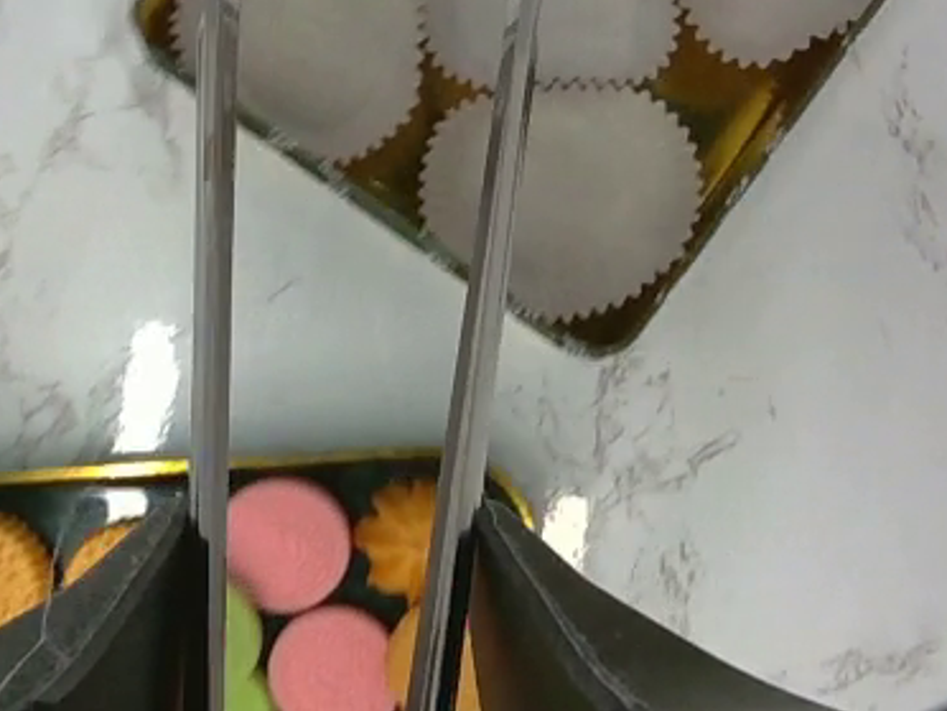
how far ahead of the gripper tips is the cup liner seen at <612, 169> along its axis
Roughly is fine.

15 centimeters

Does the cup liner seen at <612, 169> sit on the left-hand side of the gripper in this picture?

no

